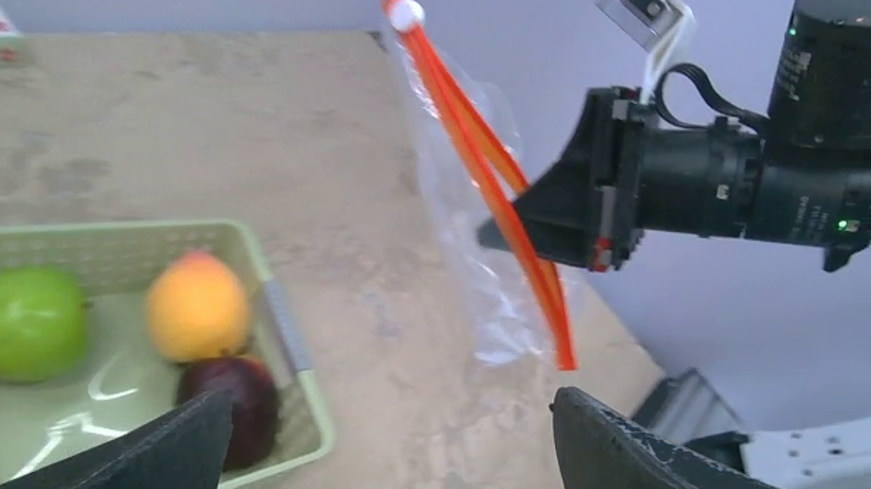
Is 7 inches more than the distance from the fingertips to the mango? True or false?

False.

Sideways distance, fingertips to the dark purple fruit (inches)? Round it. Answer in a sentence.

The arm's lateral step to align the jaws with the dark purple fruit is 5 inches to the left.

How far away from the fingertips is the green basket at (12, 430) (inches)? Round it. Answer in a sentence.

The separation between the fingertips and the green basket measures 14 inches.

What is the forward (approach-axis) distance from the jaw tips to the dark purple fruit (inches)? Round it. Answer in a sentence.

Looking down the gripper's axis, the fingertips are behind the dark purple fruit by 6 inches.

